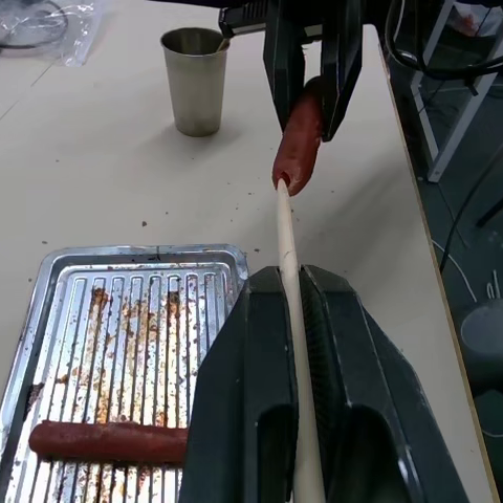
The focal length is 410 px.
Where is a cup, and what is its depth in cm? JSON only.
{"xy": [195, 79], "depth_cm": 37.5}
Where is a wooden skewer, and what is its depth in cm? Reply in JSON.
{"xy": [287, 241], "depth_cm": 10.9}
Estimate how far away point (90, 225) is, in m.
0.323
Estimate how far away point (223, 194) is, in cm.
36.0
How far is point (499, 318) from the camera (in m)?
0.436
